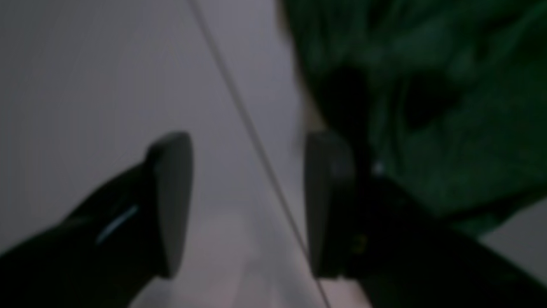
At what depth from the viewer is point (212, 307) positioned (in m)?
0.168

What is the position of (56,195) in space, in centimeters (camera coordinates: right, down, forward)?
(-10.2, 2.0, 15.6)

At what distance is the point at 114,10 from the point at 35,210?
0.101 meters

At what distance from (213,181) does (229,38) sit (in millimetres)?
70

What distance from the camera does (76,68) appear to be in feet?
0.523

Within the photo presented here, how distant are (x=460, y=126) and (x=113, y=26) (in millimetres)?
186

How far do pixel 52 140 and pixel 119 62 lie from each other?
0.048 meters

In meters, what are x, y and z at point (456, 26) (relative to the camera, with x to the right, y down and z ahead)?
(0.098, -0.068, 0.196)

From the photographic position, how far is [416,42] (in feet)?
0.627

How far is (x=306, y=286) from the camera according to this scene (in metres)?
0.177

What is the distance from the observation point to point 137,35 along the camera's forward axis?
165 millimetres

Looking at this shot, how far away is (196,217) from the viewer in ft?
0.549

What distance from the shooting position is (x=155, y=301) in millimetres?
163

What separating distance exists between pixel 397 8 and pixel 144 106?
139mm

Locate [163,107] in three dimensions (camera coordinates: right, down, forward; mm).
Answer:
(-53, -22, 166)

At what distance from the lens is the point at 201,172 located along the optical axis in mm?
168

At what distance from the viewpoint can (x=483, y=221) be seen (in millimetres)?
196

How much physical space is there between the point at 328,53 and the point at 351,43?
1.3cm
